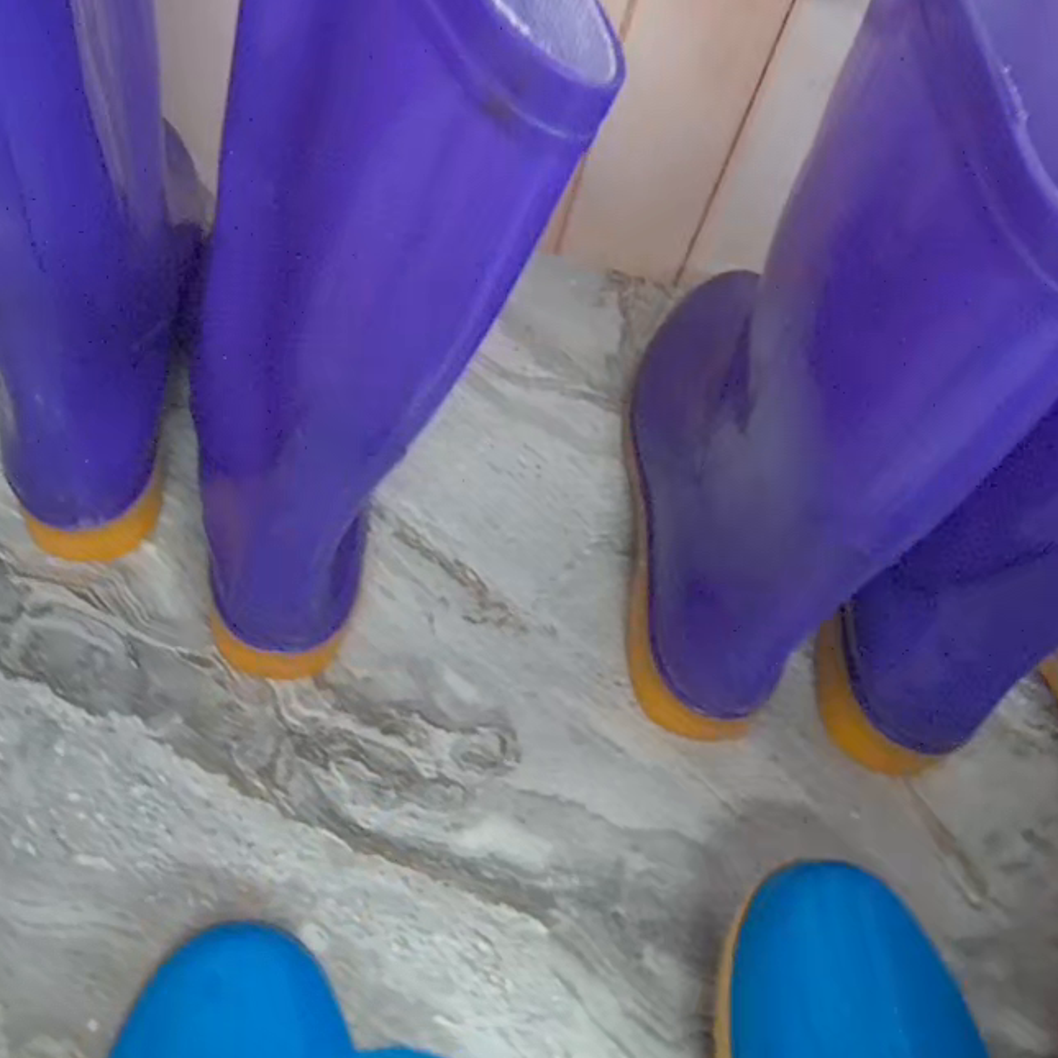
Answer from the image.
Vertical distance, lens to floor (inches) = 15.1
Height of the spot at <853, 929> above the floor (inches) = 2.1
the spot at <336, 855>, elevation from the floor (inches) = 0.0
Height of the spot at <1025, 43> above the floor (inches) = 10.6
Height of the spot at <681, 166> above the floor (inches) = 2.0
